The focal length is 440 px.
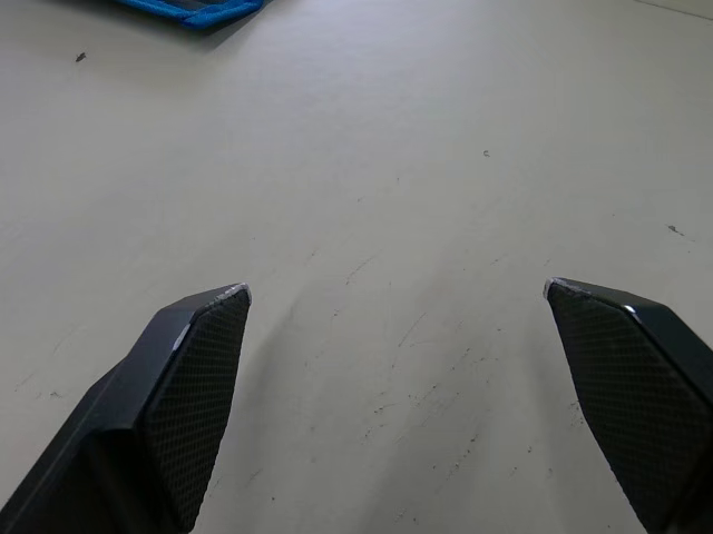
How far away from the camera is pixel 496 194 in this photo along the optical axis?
150 millimetres

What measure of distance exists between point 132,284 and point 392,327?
0.252 feet

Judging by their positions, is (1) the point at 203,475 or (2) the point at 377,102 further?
(2) the point at 377,102

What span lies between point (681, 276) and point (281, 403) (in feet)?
0.403

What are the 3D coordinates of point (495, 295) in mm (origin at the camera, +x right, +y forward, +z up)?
(39, 125, -9)

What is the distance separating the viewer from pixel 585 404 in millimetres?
88

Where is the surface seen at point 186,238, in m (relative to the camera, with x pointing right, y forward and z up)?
(-0.055, 0.139, 0.008)

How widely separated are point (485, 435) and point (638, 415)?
4.0 centimetres

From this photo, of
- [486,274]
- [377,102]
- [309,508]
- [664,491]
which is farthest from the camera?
[377,102]

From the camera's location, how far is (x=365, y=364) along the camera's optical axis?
11.4 cm

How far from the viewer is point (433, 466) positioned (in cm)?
10.0

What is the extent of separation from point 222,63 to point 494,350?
6.65 inches

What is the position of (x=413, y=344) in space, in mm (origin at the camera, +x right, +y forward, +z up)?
(15, 117, -22)

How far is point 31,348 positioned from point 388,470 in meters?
0.097

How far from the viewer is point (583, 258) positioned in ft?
0.438

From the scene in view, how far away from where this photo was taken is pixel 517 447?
0.100 m

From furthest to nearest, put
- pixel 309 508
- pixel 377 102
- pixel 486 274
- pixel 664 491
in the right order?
pixel 377 102
pixel 486 274
pixel 309 508
pixel 664 491

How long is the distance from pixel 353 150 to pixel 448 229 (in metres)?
0.049

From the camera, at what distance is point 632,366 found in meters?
0.071

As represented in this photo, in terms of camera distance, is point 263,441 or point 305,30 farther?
point 305,30

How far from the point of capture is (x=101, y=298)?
123mm

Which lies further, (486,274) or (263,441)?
(486,274)

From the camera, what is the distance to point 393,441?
10.3 centimetres
